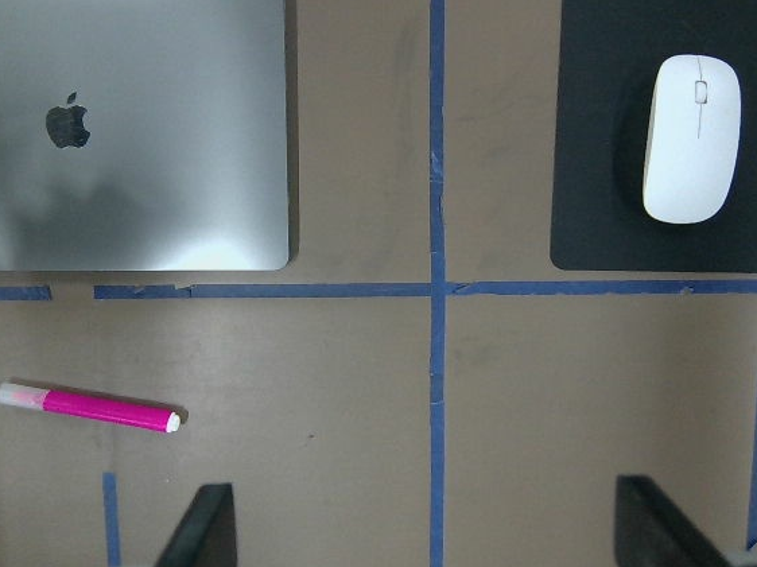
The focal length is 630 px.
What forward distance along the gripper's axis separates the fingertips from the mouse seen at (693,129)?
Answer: About 26.3 centimeters.
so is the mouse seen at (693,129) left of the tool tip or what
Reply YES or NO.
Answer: NO.
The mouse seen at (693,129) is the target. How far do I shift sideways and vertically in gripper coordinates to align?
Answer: Right 19.4 centimeters / up 11.9 centimeters.
